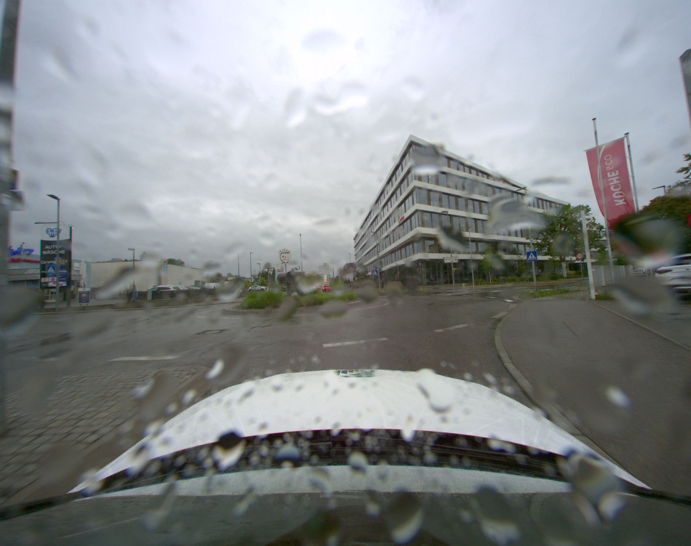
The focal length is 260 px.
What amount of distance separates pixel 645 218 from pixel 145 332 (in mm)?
26795

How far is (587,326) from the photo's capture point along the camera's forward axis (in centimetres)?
574

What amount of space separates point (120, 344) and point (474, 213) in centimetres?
5863

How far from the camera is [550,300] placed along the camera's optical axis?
1183 centimetres

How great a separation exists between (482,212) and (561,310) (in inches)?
2141

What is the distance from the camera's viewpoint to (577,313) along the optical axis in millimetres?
7500

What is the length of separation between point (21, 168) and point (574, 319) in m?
10.2

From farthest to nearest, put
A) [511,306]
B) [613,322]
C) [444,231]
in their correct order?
[444,231]
[511,306]
[613,322]

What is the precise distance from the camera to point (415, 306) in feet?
43.4

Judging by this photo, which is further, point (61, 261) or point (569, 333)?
point (61, 261)

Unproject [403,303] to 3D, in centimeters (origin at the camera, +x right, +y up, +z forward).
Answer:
(307, -185, 1503)

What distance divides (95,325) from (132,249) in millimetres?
16099

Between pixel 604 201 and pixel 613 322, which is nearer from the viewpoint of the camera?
pixel 613 322

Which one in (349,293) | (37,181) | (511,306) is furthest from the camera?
(349,293)

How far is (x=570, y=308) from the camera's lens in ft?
28.9

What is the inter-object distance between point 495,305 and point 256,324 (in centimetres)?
1252

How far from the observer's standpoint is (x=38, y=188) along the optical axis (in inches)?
99.4

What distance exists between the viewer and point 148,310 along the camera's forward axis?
20.8 meters

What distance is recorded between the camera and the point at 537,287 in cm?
1714

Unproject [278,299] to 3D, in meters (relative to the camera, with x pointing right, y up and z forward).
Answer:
(-4.22, -1.64, 15.32)

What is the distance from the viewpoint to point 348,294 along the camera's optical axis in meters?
17.4

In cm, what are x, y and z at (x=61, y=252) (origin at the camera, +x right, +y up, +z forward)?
(-2219, 141, 1990)

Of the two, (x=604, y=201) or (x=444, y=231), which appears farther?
(x=444, y=231)
